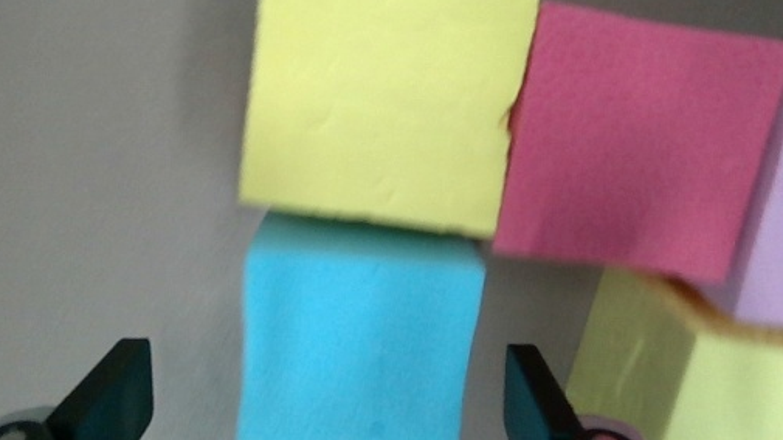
[request] Leave the leftmost of the two items and take the other. Which one gets taken, the yellow block located at (720,406) or the just-placed blue cube located at (355,352)?
[reply] The yellow block.
[request] Which sits closer to the frame's right border: the pink block located at (647,140) or the just-placed blue cube located at (355,352)?
[reply] The pink block.
[request] If a scanner read this picture from top to bottom, which of the just-placed blue cube located at (355,352) or the pink block located at (647,140) would get scanned first?
[reply] The pink block.
[request] A horizontal line sweeps up the photo from the bottom edge. Which of the pink block located at (647,140) or the just-placed blue cube located at (355,352) does it touch first?
[reply] The just-placed blue cube.
